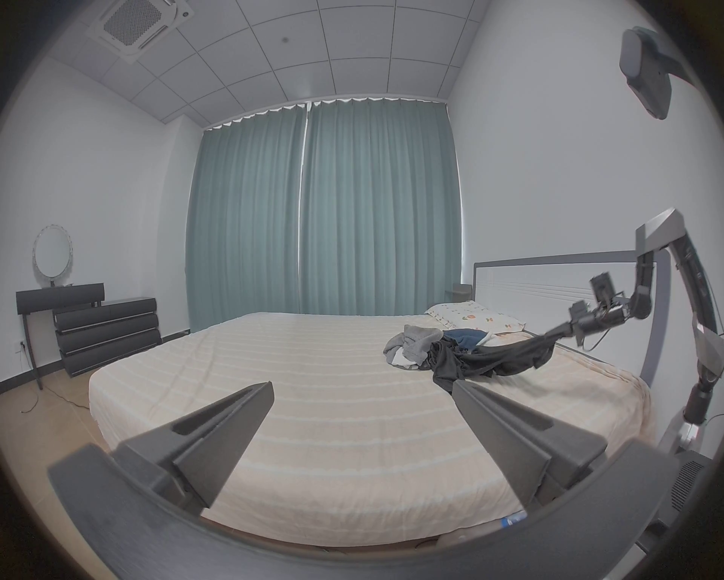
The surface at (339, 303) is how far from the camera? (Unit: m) 1.99 m
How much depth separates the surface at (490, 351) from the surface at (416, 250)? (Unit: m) 1.35 m
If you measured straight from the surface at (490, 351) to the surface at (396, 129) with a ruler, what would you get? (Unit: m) 2.37 m
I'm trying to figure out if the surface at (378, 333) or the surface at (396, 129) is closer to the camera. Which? the surface at (378, 333)
